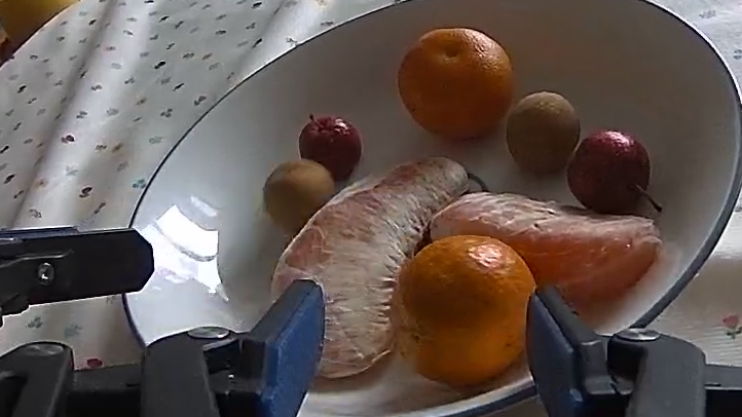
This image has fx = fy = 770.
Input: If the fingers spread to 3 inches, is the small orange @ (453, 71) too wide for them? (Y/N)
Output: N
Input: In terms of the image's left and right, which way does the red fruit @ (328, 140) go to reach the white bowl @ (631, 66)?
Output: right
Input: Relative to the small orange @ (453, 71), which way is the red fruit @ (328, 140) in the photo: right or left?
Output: left
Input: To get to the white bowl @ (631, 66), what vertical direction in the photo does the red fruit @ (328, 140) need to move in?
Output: up
